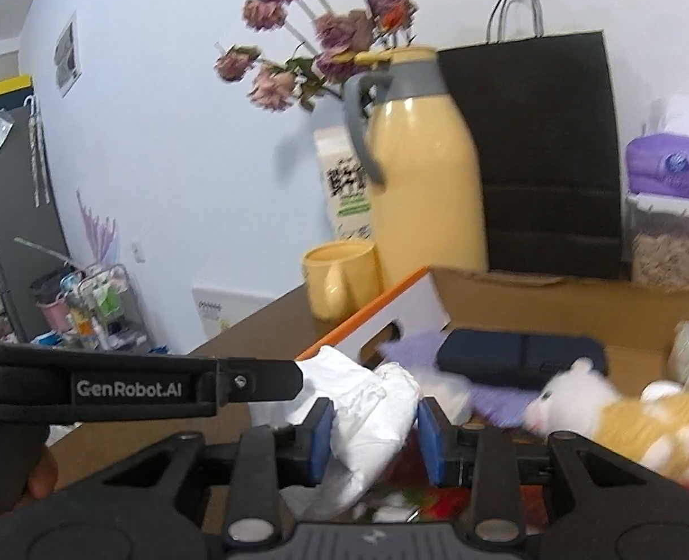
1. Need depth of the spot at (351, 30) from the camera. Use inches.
It's 19 in away.
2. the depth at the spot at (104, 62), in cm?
It's about 126 cm away.
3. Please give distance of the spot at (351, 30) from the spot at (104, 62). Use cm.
I get 134 cm.
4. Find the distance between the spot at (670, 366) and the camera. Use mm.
Maybe 260 mm.
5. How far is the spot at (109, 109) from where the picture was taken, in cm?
135 cm or so.
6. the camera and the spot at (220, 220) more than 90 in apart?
no
